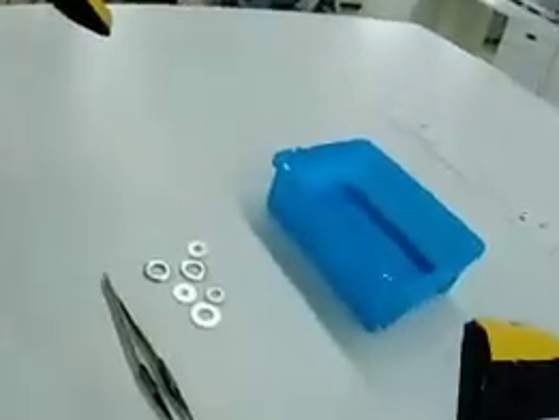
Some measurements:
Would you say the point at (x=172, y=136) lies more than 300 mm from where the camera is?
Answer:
Yes.
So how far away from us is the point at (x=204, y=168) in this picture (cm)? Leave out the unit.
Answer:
42.7
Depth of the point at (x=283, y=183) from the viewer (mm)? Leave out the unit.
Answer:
378
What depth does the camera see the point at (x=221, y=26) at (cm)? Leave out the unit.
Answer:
76.5
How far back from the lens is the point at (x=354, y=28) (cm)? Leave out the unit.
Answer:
97.7
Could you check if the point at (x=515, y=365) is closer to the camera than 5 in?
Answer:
Yes.
